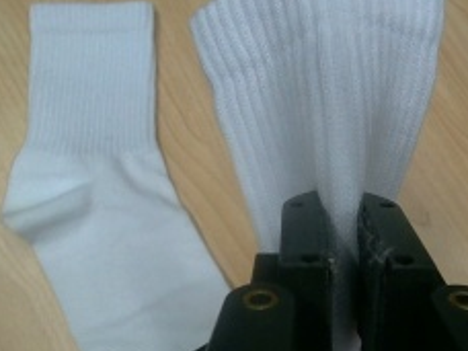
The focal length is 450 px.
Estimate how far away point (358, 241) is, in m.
0.100
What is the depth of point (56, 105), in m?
0.255
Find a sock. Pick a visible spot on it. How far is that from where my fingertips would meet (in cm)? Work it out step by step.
Where the fingertips would meet: pixel (328, 237), depth ≈ 11.2 cm
Sock: pixel (93, 206), depth ≈ 24.3 cm
Forward = object depth − fingertip depth = 24.3 − 11.2 = 13.1 cm
Right of the fingertips ≈ -11.8 cm
Down from the fingertips ≈ -0.9 cm
Total distance = √(forward² + right² + down²) = √(13.1² + (-11.8)² + (-0.9)²) = 17.7 cm
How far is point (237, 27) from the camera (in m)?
0.121
